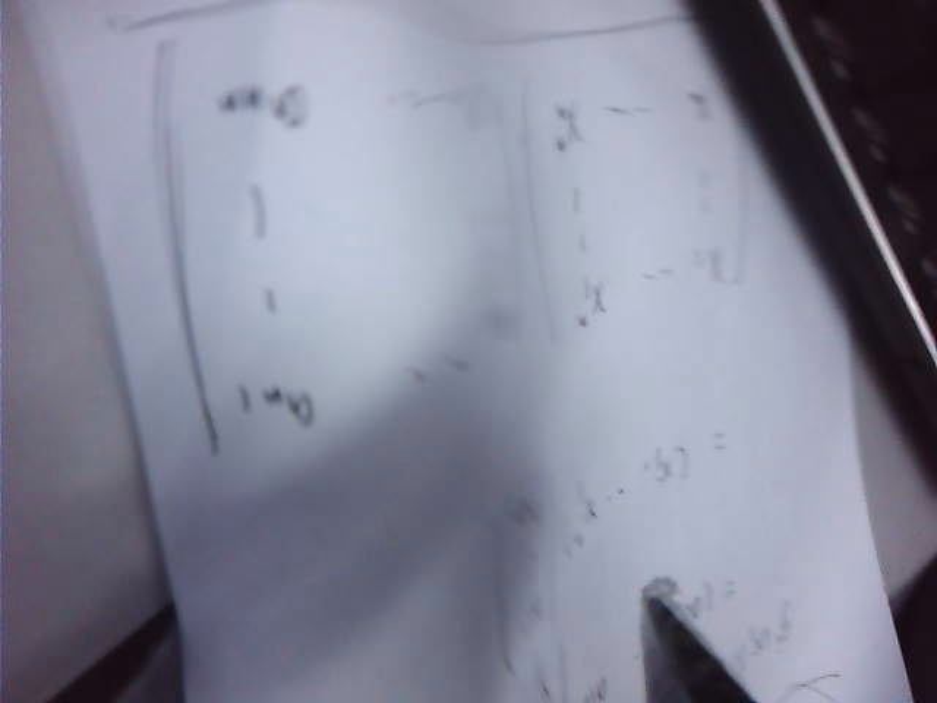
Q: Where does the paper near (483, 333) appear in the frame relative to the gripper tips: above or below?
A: Above
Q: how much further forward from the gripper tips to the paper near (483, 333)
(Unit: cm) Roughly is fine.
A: 3
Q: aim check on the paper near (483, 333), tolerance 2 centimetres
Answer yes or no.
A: No
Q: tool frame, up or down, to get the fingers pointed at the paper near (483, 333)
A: up
